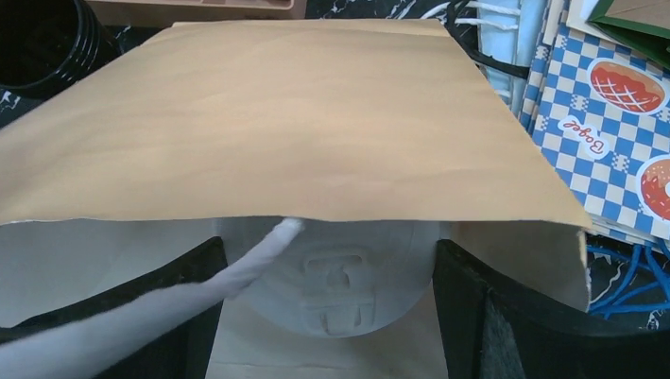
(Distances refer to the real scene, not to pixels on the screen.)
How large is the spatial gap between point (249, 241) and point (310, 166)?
4.7 centimetres

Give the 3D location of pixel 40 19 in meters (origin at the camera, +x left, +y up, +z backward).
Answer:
(0.239, 0.138, -0.342)

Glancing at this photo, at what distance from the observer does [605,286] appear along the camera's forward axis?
11.20 inches

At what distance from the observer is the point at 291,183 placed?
99mm

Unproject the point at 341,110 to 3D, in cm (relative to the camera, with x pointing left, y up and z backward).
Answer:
(-0.2, 2.6, -13.6)

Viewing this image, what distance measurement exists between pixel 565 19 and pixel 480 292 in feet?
0.971

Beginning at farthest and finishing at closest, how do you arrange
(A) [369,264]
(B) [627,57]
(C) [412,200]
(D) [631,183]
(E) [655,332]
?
(B) [627,57]
(D) [631,183]
(A) [369,264]
(C) [412,200]
(E) [655,332]

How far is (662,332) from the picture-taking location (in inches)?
1.60

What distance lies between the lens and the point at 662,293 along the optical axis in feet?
0.885

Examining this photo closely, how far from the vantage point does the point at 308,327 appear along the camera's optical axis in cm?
15.1

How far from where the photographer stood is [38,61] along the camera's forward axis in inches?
13.97

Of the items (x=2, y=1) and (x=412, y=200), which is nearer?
(x=412, y=200)

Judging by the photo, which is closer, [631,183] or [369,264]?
[369,264]

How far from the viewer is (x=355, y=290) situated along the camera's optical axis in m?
0.145

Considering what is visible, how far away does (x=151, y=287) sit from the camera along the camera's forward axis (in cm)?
9.6

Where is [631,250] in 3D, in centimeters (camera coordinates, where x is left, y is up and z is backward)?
(-21.7, -4.5, -28.7)

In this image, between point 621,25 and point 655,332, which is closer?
point 655,332

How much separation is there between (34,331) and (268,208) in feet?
0.148

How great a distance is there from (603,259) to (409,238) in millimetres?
236

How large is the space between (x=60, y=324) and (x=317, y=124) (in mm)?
82

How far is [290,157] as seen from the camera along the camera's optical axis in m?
0.110

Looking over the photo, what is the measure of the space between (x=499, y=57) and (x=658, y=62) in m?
0.111

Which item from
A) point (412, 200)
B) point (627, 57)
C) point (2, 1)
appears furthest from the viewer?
point (2, 1)
